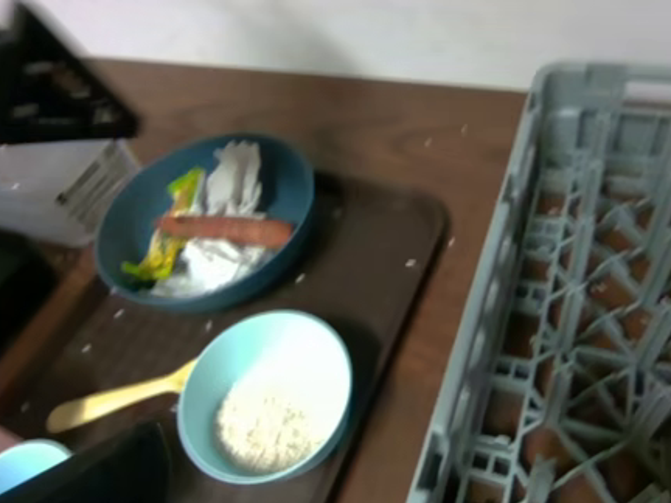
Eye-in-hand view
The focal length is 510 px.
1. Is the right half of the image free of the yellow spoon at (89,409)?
Yes
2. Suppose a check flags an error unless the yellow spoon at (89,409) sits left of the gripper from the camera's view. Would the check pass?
Yes
